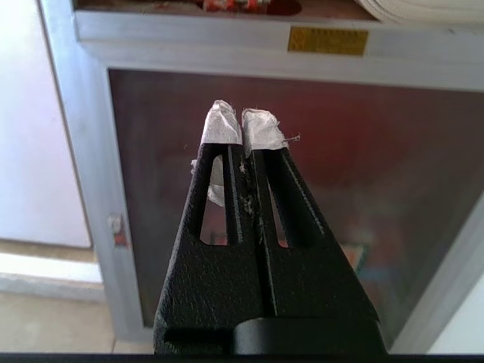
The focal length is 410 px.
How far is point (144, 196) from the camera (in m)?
0.688
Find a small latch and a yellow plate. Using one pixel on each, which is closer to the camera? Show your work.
Small latch: pixel (118, 229), depth ≈ 74.7 cm
Yellow plate: pixel (327, 39), depth ≈ 49.3 cm
Depths: 49.3 < 74.7
Closer: yellow plate
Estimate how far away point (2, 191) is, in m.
1.056
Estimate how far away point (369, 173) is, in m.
0.613
